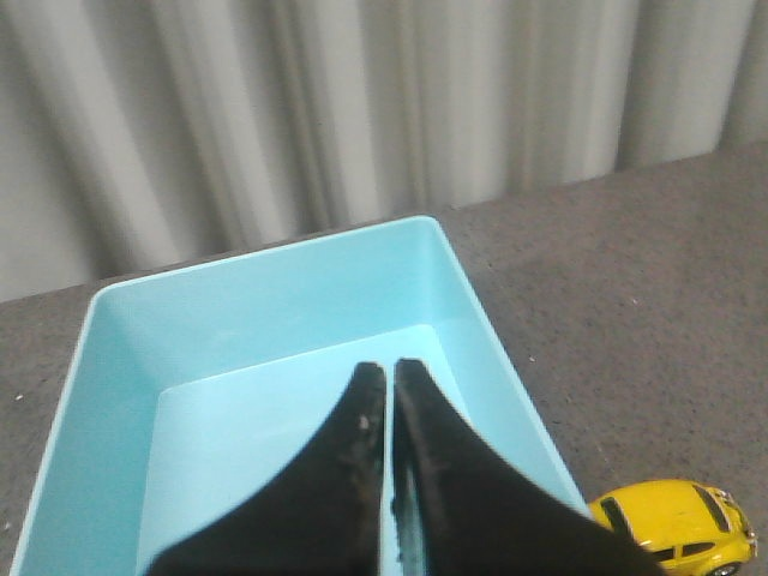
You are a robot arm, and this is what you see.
Side of the yellow beetle with respect to the end effector: left or right?

I'm going with right.

From the gripper's perspective, how far above or below its aim is the yellow beetle? Give it in millimetres. No need to be exact.

Should be 149 mm down.

The yellow beetle — depth? Give it in millimetres. No need to be exact.

292 mm.

Lateral shift needed to align the end effector with the blue box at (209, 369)? Give it in millimetres. No need to be exact.

Best guess: 129 mm left.

